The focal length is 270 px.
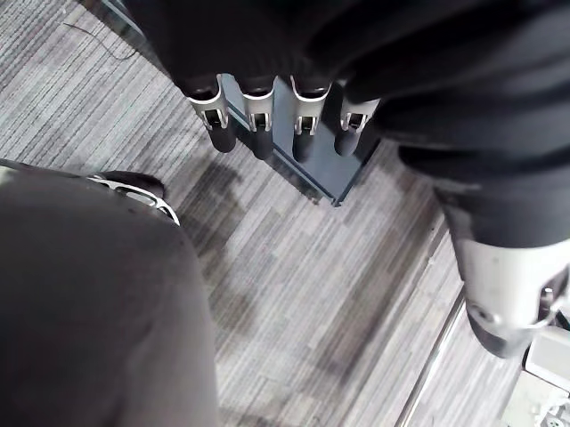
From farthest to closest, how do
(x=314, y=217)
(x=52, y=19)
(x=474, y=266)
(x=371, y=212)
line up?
(x=371, y=212)
(x=314, y=217)
(x=52, y=19)
(x=474, y=266)

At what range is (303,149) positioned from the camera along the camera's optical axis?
0.563ft

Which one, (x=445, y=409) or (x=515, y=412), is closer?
(x=445, y=409)

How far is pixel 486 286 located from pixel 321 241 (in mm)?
618

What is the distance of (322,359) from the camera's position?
2.481 feet

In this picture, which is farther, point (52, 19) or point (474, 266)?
point (52, 19)

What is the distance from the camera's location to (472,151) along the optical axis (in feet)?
0.205

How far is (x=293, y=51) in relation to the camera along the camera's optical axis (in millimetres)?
69

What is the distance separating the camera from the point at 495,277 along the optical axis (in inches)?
3.51

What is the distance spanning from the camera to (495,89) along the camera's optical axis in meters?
0.051

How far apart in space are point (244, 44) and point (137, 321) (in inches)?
5.14

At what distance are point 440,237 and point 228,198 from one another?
27.15 inches

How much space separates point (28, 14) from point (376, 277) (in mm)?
915

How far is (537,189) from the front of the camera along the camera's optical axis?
62mm

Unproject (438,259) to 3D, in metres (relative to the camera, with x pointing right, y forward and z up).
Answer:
(0.478, 0.892, -0.121)

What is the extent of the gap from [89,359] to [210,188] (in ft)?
1.662

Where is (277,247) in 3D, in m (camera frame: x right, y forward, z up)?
(-0.036, 0.665, -0.063)

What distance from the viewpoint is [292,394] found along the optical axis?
0.732 m

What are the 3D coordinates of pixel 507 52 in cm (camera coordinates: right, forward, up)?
(3.6, 4.5, 2.8)

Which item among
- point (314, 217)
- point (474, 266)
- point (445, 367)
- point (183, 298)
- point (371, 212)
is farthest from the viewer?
point (445, 367)

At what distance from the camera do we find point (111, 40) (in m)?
0.483

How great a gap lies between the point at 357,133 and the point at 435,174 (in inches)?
3.19

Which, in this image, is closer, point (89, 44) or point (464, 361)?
point (89, 44)
